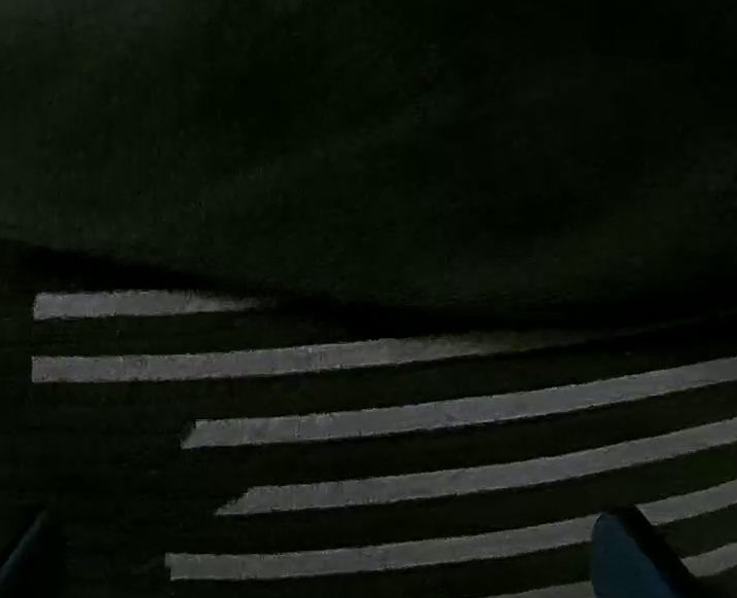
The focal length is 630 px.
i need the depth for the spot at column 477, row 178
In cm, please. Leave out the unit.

14.9

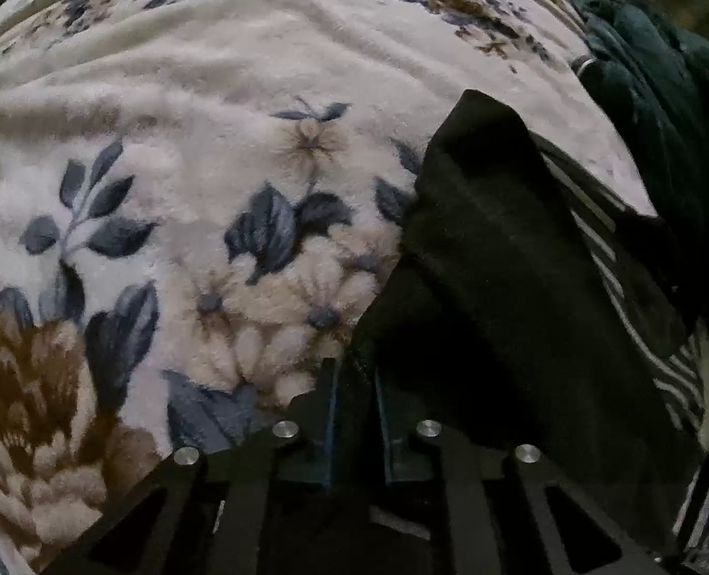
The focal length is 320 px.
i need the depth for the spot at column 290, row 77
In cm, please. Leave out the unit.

15.1

